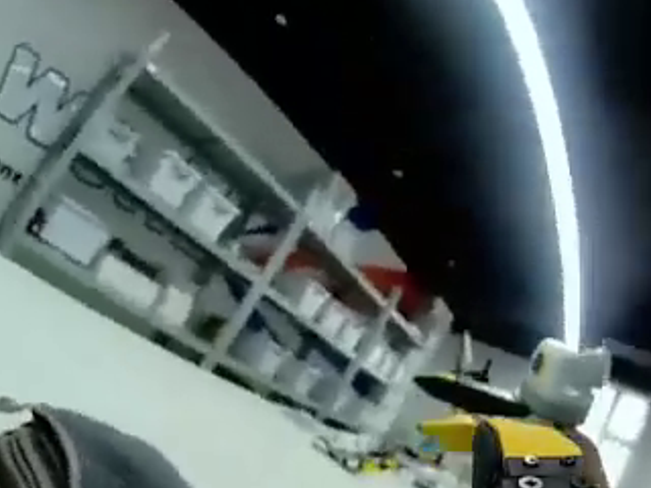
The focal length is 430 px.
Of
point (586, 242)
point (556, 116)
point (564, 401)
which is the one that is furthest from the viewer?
point (586, 242)

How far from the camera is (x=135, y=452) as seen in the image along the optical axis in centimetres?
28.4

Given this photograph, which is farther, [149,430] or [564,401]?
[149,430]

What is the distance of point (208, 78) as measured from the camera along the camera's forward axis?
3.374 m

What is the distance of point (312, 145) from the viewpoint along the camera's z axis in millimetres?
4371

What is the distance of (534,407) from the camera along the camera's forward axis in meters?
0.389

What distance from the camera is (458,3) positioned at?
2400 mm

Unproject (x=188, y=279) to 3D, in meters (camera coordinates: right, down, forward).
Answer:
(-1.204, 0.318, 3.664)

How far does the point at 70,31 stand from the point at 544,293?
5517mm

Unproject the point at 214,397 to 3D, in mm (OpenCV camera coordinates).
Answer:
(-283, 415, 1079)

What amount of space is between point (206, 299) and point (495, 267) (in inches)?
130.03

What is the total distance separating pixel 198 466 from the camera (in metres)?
0.531

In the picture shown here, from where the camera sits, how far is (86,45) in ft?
8.430

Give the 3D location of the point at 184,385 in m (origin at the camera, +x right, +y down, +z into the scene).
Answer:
(-0.336, 0.352, 0.982)

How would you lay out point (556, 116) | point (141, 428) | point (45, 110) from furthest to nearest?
point (45, 110), point (556, 116), point (141, 428)

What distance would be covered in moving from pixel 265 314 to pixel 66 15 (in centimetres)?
317.3

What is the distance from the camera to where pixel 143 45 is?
2.900 metres

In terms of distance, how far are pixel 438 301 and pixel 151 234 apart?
4.241 meters

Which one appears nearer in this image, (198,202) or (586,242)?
(198,202)

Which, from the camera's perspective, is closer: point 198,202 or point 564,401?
point 564,401

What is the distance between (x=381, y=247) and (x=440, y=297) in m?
1.445

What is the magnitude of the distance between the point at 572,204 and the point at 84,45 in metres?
3.634

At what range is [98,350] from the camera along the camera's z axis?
2.443ft
